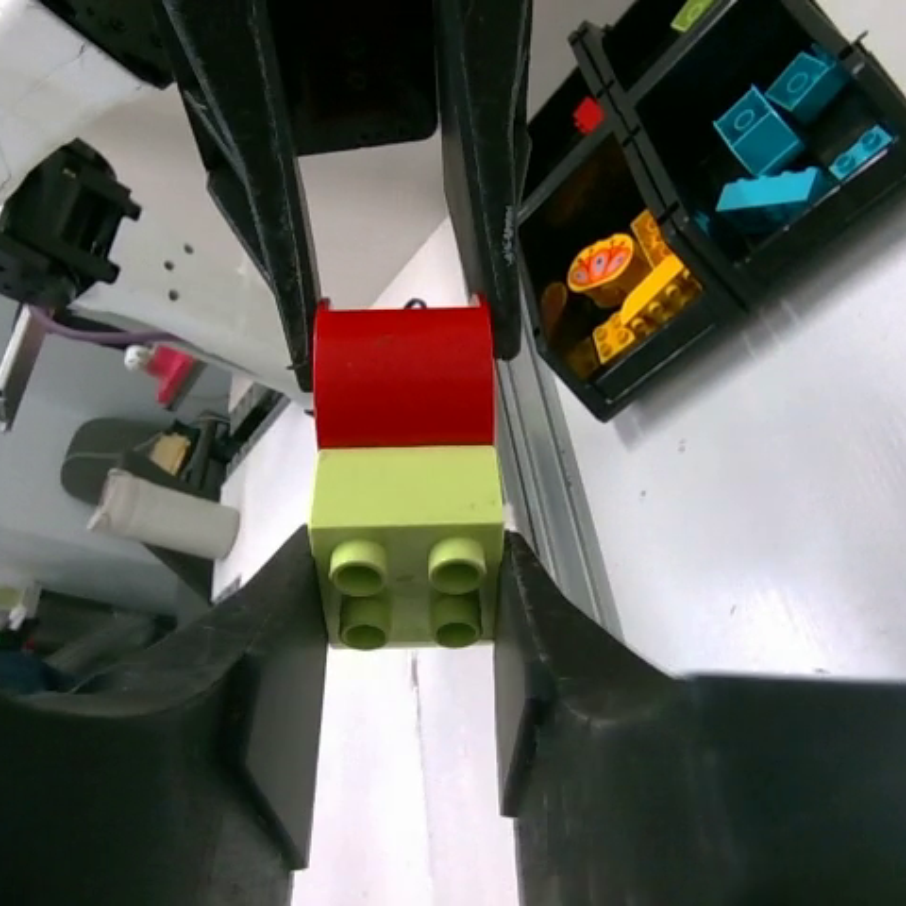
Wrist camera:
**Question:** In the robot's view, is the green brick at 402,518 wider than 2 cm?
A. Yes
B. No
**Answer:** A. Yes

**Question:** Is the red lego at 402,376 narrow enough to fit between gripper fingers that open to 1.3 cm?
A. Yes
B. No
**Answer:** B. No

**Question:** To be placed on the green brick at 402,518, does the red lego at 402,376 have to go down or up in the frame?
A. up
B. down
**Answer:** B. down

